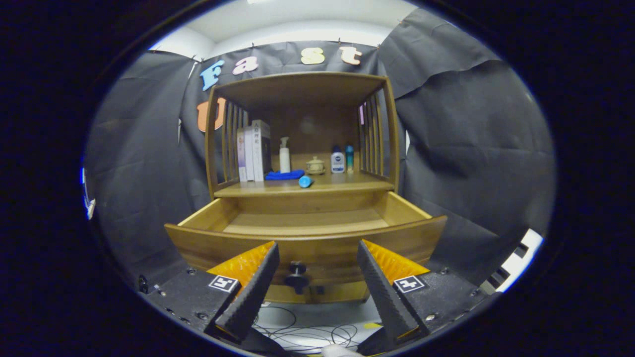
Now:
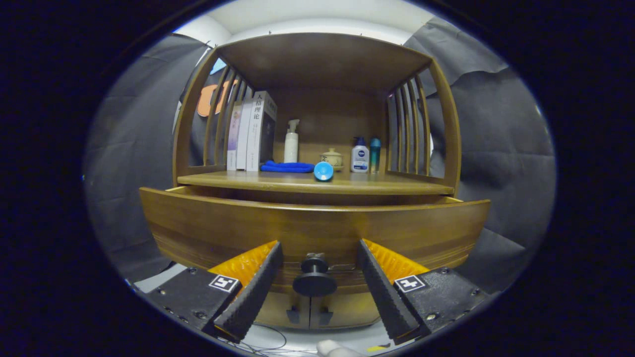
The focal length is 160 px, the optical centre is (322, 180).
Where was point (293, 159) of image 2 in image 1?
[287, 168]
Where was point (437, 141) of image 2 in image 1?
[413, 137]
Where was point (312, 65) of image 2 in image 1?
[292, 94]
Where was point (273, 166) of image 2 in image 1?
[273, 176]
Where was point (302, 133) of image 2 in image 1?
[292, 146]
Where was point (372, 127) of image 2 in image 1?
[346, 136]
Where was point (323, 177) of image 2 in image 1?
[304, 186]
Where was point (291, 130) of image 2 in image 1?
[283, 145]
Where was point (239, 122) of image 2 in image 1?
[244, 145]
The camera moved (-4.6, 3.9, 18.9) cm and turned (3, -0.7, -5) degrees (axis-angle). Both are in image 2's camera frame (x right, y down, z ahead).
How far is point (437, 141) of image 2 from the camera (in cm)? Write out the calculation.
Same point in image 1: (413, 137)
Lens distortion: too large to triangulate
Estimated depth: about 74.8 cm
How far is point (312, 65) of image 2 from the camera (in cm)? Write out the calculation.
Same point in image 1: (292, 94)
Lens distortion: too large to triangulate
Estimated depth: about 35.8 cm
